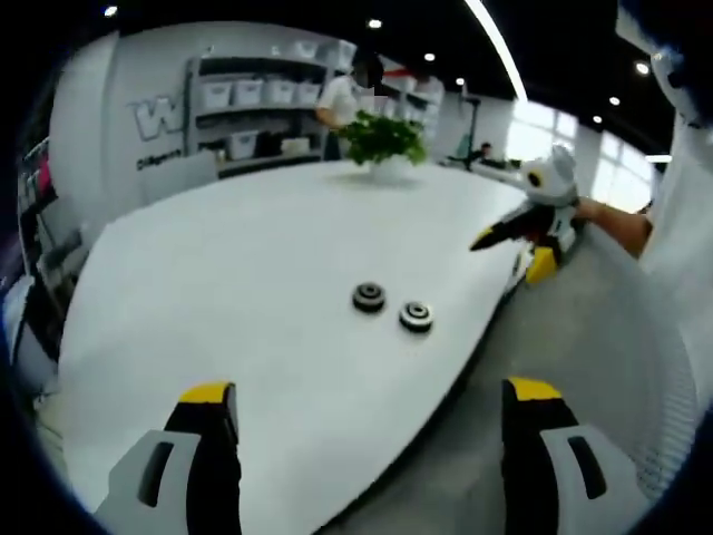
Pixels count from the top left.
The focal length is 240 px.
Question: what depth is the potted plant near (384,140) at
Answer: I'd estimate 78.6 centimeters.

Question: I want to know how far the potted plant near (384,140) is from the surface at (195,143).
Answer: 187.2 centimeters

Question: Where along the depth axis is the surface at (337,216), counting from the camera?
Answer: It's about 55.9 centimeters away.

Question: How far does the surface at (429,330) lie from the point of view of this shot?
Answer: I'd say 27.5 centimeters.

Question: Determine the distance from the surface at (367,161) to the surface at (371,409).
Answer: Somewhere around 89.4 centimeters.

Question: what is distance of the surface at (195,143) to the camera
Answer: 148.5 centimeters or so.

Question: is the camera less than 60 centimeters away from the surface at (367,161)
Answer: No.

